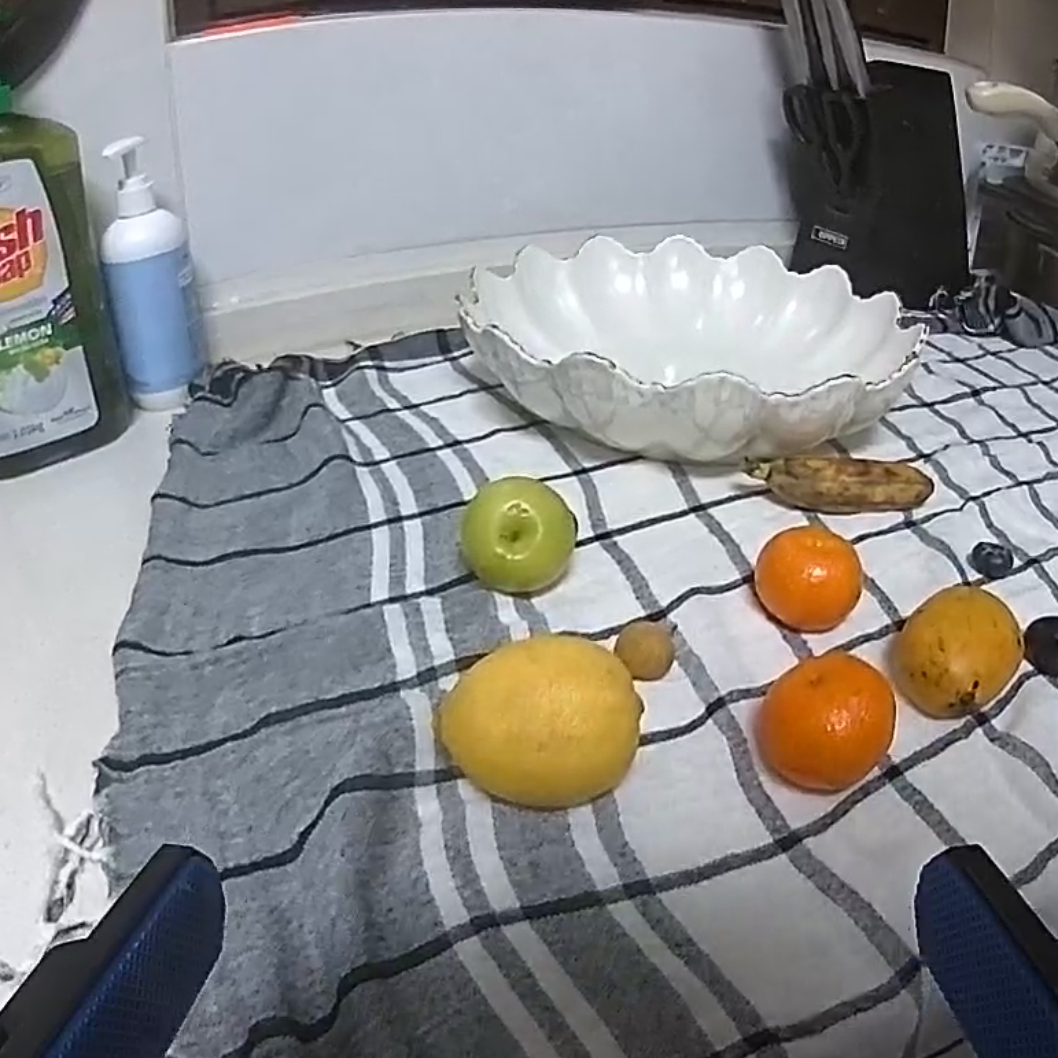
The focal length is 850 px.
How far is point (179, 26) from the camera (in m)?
0.467
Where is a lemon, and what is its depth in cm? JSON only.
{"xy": [542, 719], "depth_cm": 25.0}
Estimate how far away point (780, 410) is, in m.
0.392
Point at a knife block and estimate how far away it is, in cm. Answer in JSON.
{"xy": [883, 188], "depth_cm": 58.7}
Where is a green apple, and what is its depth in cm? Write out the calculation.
Location: (519, 534)
Edge pixels: (517, 476), (517, 596)
Size in the image = 596 - 476 = 120 px
Actual size ~ 4.9 cm
Distance from the camera = focal length * actual size / size in the image = 850 * 4.9 / 120 = 34.7 cm
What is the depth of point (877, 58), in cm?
63.9
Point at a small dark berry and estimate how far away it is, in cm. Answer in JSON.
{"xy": [992, 561], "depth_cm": 37.5}
